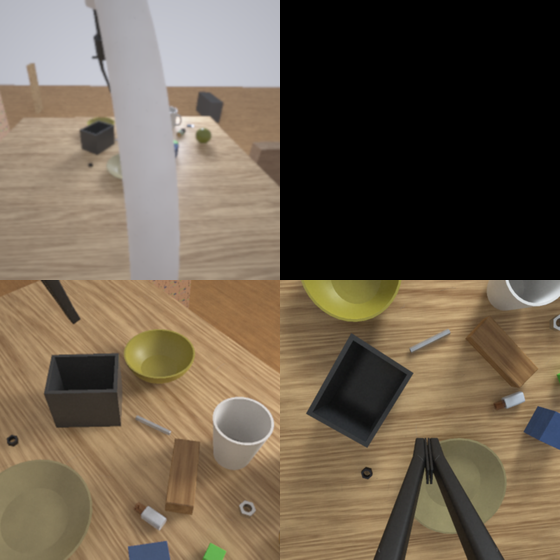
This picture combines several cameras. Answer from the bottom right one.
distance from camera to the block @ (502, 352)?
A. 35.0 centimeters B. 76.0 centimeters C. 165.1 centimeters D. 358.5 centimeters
A. 35.0 centimeters
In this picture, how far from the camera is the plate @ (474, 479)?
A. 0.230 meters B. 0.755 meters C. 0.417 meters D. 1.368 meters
C. 0.417 meters
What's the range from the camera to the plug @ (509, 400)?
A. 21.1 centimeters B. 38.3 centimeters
B. 38.3 centimeters
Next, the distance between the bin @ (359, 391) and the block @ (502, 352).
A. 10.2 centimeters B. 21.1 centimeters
B. 21.1 centimeters
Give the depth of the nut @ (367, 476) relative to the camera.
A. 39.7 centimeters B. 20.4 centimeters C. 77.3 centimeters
A. 39.7 centimeters
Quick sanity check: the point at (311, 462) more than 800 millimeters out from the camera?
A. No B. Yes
A. No
